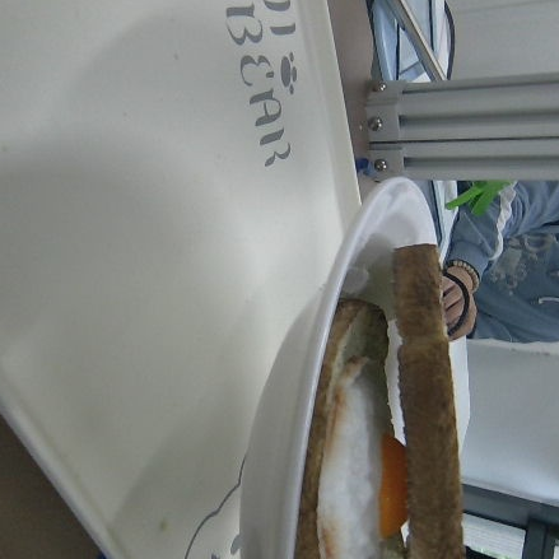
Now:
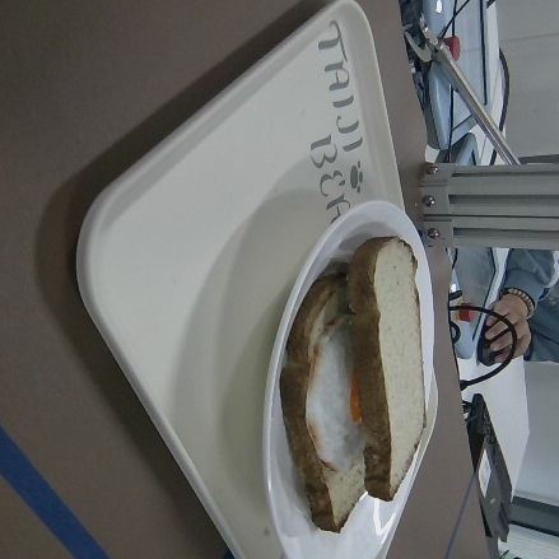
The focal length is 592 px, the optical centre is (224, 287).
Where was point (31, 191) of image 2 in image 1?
out of view
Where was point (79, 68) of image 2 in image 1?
out of view
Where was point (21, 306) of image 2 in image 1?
out of view
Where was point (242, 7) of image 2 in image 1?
out of view
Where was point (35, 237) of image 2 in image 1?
out of view
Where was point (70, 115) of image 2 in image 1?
out of view
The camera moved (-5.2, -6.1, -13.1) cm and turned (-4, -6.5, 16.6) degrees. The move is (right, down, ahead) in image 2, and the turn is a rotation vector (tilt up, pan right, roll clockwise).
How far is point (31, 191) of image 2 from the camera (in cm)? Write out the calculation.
Match in image 1: out of view, so can't triangulate
Depth by eye: about 20.7 cm
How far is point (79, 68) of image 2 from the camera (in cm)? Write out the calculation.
Match in image 1: out of view, so can't triangulate
Depth by eye: about 22.3 cm
